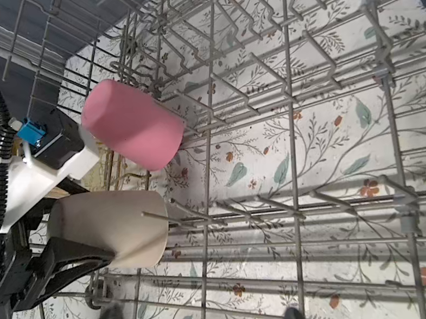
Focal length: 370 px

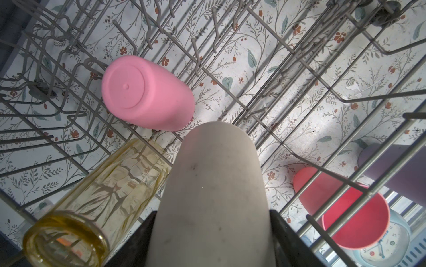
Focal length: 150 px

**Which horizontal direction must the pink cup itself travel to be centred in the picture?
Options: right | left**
right

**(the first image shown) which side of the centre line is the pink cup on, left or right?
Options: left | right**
left

